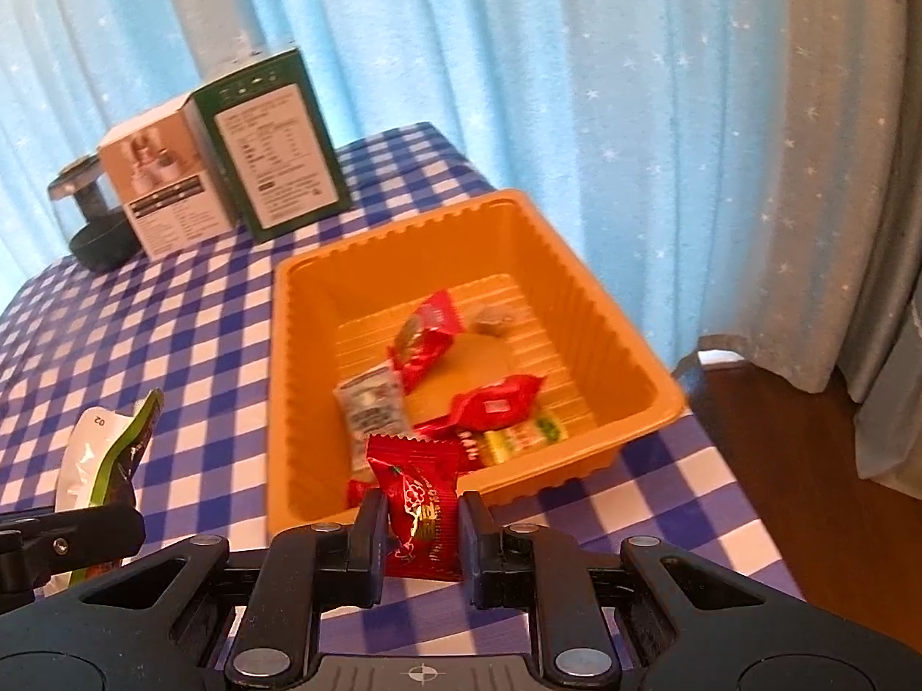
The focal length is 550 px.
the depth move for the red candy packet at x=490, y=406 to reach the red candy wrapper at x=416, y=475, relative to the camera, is closer
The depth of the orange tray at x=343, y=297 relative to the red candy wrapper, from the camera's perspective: farther.
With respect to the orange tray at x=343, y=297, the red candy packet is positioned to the right in the frame.
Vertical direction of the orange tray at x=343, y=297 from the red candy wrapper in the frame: up
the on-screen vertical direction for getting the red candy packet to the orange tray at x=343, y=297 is up
